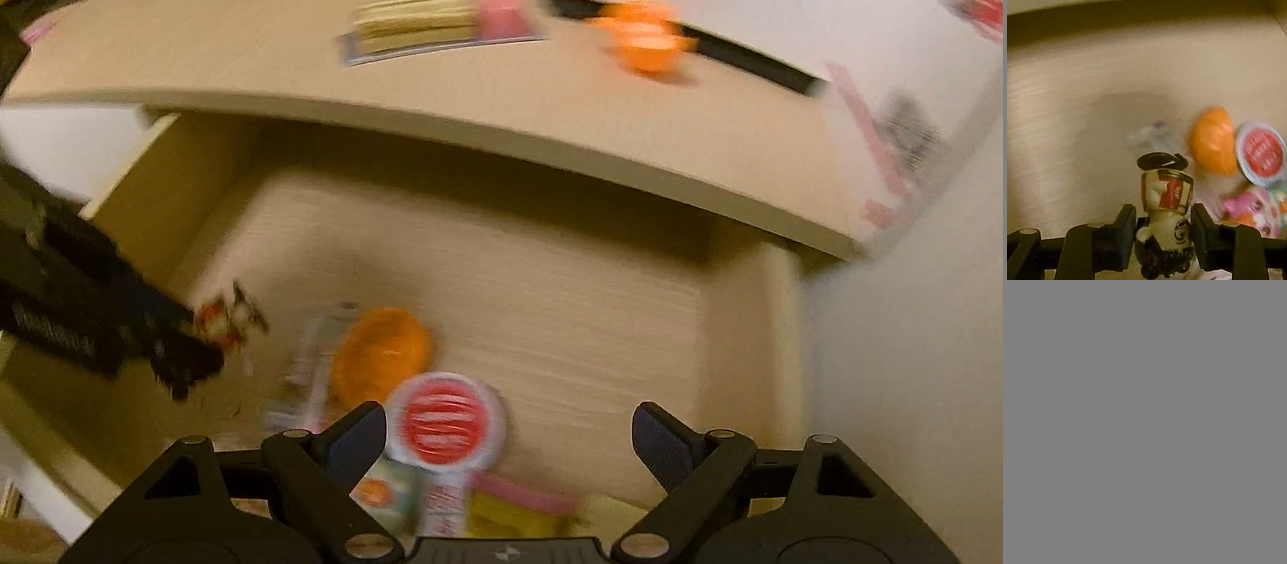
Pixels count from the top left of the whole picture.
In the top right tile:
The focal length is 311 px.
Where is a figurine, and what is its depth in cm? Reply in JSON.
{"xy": [1167, 220], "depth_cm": 12.9}
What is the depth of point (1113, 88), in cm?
26.5
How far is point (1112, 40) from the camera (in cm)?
28.0
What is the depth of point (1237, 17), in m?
0.353
